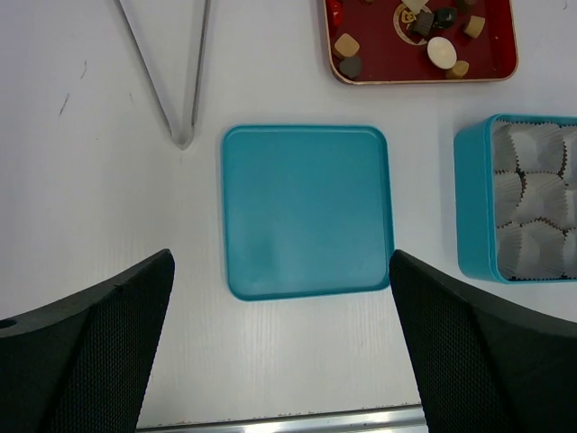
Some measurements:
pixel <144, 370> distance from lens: 12.0 centimetres
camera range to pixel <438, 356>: 10.6 centimetres
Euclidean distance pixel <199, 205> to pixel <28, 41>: 23.5 centimetres
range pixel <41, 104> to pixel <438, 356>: 41.0 centimetres
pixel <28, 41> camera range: 35.0 centimetres
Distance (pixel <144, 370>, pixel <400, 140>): 37.3 centimetres
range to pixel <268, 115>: 38.8 centimetres
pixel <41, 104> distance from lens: 34.8 centimetres
